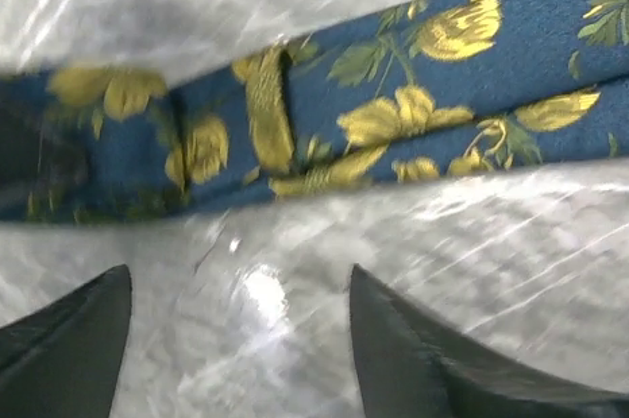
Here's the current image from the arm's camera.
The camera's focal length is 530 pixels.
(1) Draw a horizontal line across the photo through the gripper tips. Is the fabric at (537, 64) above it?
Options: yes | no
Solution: yes
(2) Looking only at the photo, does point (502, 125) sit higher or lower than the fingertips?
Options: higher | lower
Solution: higher
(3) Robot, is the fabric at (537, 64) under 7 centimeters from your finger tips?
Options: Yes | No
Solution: No
